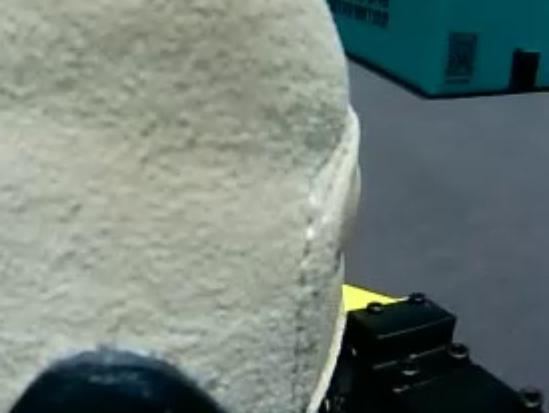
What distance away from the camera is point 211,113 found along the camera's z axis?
0.048m

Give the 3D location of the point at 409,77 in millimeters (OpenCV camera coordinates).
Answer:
(141, -119, 397)

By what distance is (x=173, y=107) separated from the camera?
0.046m

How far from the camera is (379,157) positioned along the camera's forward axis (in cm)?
26.4

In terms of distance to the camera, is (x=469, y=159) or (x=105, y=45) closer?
(x=105, y=45)

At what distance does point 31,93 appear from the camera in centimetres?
4.1

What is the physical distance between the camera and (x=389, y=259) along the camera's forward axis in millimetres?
181

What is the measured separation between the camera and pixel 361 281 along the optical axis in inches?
6.65

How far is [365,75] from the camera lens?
42.8 centimetres

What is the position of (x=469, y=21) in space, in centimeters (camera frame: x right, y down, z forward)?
(19.7, -15.7, 34.7)

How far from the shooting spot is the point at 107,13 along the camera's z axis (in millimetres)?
41

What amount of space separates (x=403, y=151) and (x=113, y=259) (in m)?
0.256

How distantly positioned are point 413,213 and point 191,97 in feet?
0.609

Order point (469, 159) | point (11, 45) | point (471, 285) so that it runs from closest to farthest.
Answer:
point (11, 45), point (471, 285), point (469, 159)

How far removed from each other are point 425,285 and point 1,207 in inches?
6.38

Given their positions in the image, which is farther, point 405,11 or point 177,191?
point 405,11

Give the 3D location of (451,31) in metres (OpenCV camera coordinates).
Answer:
(0.173, -0.146, 0.345)

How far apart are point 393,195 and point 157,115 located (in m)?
0.197

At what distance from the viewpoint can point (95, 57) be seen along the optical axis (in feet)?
0.137

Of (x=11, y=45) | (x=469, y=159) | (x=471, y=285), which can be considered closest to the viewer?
(x=11, y=45)

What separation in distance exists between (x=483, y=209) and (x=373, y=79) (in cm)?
23.9
